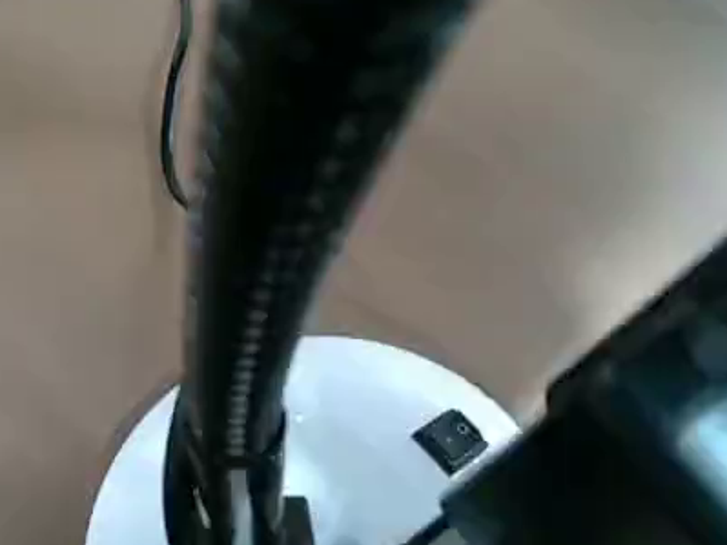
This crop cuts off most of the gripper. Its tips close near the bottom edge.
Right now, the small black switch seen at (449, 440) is 9 cm from the gripper tips.
